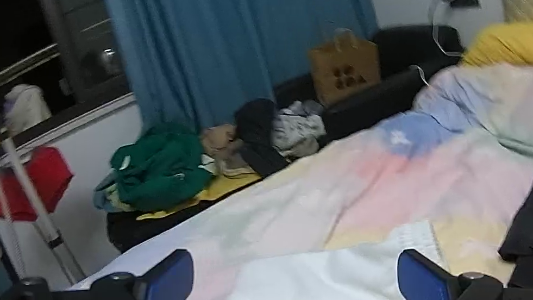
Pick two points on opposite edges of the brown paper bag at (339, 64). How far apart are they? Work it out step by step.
True size ≈ 33.7 cm
Endpoints: (312, 77), (377, 47)
Size in pixels = √((377 − 312)² + (77 − 47)²) = 72 px
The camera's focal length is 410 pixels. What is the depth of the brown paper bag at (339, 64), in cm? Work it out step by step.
Depth = focal length × true size / size in pixels = 410 × 33.7 / 72 = 191.9 cm
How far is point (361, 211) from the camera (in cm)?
73.9
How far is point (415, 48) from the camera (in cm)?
170.7
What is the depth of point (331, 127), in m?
1.37
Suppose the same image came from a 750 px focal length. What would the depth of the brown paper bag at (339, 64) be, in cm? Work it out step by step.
Depth = focal length × true size / size in pixels = 750 × 33.7 / 72 = 351.0 cm
